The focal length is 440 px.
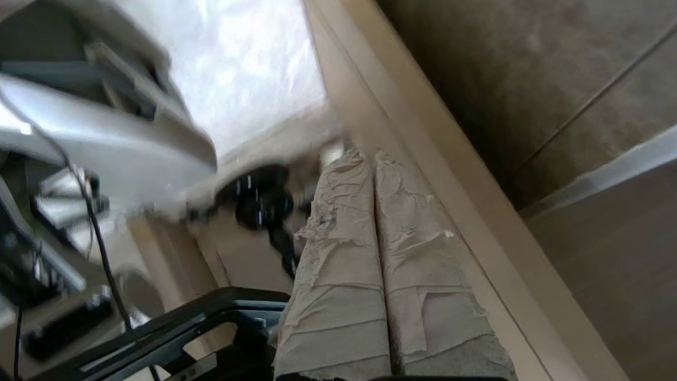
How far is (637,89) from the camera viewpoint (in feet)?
1.279

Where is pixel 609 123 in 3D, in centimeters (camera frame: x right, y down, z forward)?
(27.4, -6.7, 44.9)

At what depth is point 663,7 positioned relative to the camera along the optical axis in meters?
0.321

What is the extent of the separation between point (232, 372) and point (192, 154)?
0.577m

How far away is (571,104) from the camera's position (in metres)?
0.495

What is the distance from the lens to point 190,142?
762 mm

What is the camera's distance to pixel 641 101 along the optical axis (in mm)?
393

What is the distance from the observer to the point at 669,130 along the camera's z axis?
380 mm

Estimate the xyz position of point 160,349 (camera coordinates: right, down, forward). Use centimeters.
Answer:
(-9.8, 8.7, 24.1)

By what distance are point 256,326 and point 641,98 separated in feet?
1.240

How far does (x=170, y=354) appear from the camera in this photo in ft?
0.797

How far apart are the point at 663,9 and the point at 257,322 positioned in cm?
35.7

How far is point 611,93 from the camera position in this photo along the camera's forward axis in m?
0.424

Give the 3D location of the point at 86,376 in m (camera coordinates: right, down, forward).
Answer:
(-0.138, 0.102, 0.238)

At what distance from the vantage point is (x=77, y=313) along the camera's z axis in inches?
24.19
